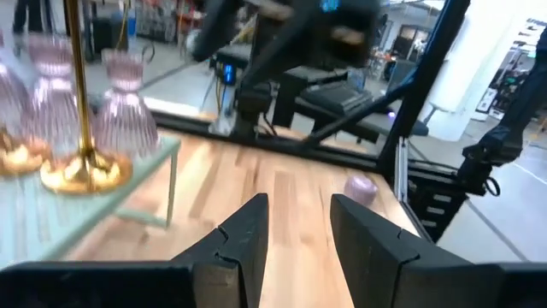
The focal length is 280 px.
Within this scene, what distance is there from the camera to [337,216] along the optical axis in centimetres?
9.7

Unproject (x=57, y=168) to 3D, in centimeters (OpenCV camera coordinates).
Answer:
(-18.2, 0.9, 22.8)

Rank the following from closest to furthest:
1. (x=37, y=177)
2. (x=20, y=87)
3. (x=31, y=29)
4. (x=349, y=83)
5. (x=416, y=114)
(x=37, y=177)
(x=20, y=87)
(x=416, y=114)
(x=349, y=83)
(x=31, y=29)

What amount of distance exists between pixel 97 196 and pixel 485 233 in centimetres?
261.0

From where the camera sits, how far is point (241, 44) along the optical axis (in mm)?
1160

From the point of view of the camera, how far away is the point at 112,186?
23.0 cm

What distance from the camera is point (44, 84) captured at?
0.27 m

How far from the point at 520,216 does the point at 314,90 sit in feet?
8.67

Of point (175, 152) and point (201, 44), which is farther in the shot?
point (175, 152)

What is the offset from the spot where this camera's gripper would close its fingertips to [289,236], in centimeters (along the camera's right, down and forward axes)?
(1.0, 10.3, 31.6)

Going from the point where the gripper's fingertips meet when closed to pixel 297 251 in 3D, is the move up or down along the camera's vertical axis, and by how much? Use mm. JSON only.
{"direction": "down", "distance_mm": 119}

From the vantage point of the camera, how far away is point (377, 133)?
2.731ft

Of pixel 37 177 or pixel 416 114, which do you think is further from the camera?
pixel 416 114

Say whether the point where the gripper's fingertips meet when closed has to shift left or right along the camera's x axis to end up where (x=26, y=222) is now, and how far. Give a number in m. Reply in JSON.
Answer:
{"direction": "left", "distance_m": 0.175}

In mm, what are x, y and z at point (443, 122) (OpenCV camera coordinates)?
(2210, -449, 3631)

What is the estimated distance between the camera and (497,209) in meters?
2.48

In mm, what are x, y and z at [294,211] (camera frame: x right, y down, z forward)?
(32, 96, 484)

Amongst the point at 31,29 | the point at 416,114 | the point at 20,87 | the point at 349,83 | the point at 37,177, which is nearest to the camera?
the point at 37,177

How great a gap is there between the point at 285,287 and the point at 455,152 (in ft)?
12.48

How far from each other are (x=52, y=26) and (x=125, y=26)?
89.7 cm

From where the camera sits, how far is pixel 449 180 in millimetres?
707

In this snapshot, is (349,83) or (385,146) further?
(349,83)

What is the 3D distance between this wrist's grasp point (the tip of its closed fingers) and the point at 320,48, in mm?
165

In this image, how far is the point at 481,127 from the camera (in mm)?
4197

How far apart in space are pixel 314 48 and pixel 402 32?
4.53 m

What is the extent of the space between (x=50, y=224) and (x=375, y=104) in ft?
2.00

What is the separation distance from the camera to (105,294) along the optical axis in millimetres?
36
